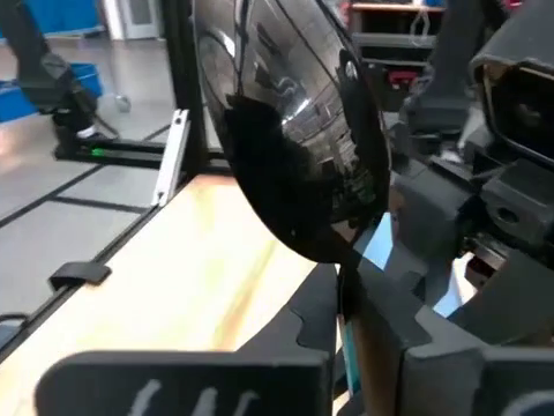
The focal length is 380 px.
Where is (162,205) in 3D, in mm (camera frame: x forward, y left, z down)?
(529, 160, -4)

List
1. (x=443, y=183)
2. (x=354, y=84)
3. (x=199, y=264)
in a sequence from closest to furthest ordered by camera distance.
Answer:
(x=354, y=84)
(x=443, y=183)
(x=199, y=264)

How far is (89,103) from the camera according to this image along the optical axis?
64.0 cm

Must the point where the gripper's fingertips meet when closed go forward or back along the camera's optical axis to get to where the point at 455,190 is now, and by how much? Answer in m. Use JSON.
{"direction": "forward", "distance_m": 0.021}

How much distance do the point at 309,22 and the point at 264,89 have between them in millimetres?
15

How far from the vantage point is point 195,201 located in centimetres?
53.3

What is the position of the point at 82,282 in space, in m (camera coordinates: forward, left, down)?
(0.393, 0.200, 0.077)

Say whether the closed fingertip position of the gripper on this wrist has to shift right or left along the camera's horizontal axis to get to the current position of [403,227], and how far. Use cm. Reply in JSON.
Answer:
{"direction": "right", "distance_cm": 3.1}

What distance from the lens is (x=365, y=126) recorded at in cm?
7.5

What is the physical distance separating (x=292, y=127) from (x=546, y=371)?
0.188 ft

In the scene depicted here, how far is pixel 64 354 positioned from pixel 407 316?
33.9 centimetres

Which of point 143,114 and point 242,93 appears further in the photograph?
point 143,114

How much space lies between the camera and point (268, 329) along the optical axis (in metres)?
0.06

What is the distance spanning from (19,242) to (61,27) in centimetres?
218.8

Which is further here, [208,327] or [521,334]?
[208,327]

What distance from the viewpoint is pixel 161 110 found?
3.56 metres

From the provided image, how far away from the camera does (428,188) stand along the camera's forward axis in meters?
0.13

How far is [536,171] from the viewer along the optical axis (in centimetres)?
11.2

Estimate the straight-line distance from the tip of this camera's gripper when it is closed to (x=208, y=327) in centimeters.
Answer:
25.7

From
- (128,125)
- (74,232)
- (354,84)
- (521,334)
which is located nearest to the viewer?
(354,84)

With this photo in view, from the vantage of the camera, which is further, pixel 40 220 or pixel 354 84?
pixel 40 220

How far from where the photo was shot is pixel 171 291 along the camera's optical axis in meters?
0.38

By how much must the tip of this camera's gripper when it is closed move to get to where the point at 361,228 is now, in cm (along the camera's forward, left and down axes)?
(-2.4, -0.2, -1.4)

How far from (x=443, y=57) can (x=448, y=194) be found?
387 millimetres

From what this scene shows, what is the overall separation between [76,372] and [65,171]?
2.83 meters

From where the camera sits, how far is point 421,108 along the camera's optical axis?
48.1 cm

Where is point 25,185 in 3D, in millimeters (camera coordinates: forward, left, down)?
(2350, 1537, -138)
